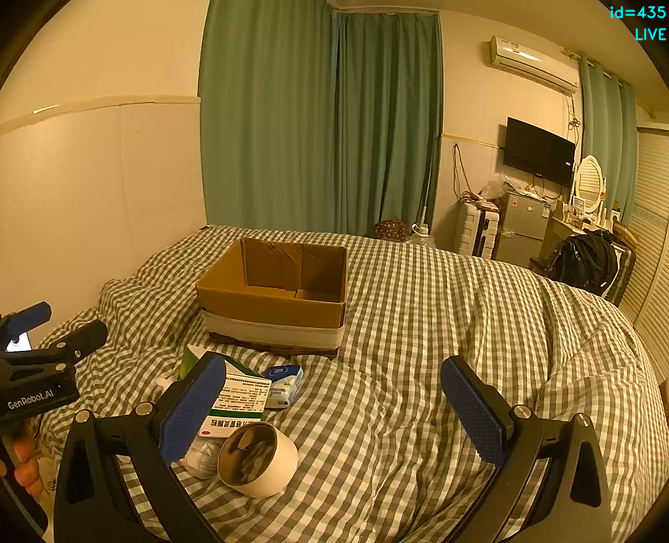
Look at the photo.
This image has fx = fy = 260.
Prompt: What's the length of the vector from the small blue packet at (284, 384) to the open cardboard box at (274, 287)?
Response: The small blue packet at (284, 384) and the open cardboard box at (274, 287) are 273 millimetres apart.

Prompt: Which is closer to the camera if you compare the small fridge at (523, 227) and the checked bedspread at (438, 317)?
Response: Measured from the camera, the closer of the small fridge at (523, 227) and the checked bedspread at (438, 317) is the checked bedspread.

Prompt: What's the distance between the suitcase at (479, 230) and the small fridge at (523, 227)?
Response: A string stretched from the suitcase at (479, 230) to the small fridge at (523, 227) would measure 383 millimetres.

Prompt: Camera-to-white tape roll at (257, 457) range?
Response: The white tape roll at (257, 457) appears at a camera distance of 207 millimetres.

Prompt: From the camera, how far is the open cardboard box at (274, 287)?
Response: The open cardboard box at (274, 287) is at a depth of 536 millimetres.

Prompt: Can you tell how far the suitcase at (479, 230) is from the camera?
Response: The suitcase at (479, 230) sits 1640 millimetres from the camera.

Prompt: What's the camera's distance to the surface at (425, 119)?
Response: Looking through the camera, the surface at (425, 119) is about 1847 millimetres away.

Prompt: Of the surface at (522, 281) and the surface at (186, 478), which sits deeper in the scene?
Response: Of the surface at (522, 281) and the surface at (186, 478), the one sitting further away is the surface at (522, 281).

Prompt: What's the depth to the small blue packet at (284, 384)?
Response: From the viewpoint of this photo, the small blue packet at (284, 384) is 296 millimetres away.

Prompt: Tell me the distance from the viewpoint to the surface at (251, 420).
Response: Looking through the camera, the surface at (251, 420) is about 243 millimetres away.

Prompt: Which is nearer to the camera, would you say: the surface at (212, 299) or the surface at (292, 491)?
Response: Comparing the surface at (212, 299) and the surface at (292, 491), the smaller distance from the camera belongs to the surface at (292, 491).

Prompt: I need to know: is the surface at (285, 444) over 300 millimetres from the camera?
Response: no

